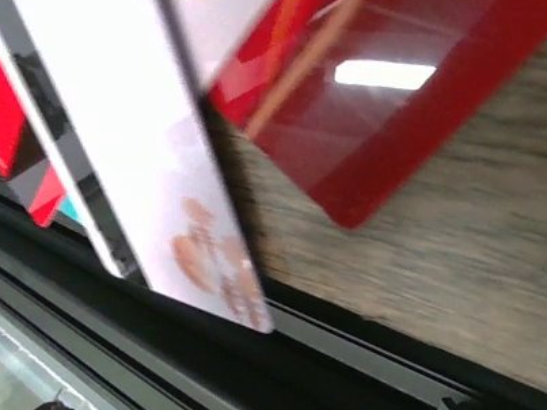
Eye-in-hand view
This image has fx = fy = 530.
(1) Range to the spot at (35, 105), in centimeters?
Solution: The camera is 10 cm from the spot at (35, 105).
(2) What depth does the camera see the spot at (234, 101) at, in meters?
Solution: About 0.07 m from the camera.
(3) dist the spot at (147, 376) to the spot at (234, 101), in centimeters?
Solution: 11 cm
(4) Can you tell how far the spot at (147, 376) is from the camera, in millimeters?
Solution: Approximately 151 mm.
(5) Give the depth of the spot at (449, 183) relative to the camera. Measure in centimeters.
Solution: 6 cm from the camera.
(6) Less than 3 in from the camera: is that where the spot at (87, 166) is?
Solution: no
